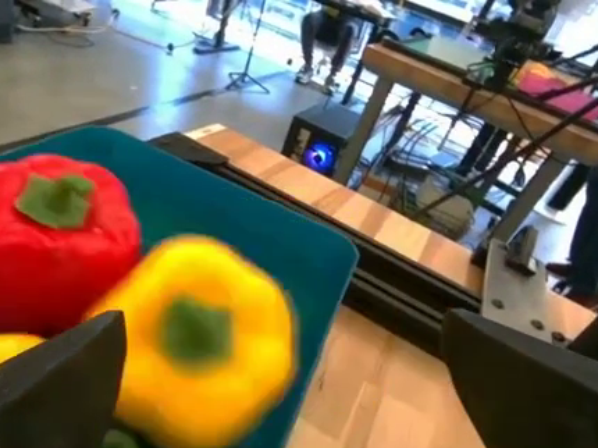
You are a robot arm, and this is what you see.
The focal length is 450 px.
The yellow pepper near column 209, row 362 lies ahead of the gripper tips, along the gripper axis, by 3 centimeters.
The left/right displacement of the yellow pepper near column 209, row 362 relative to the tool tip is 2 centimeters to the left.
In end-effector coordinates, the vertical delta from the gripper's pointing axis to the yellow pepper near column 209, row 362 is 3 centimeters down.
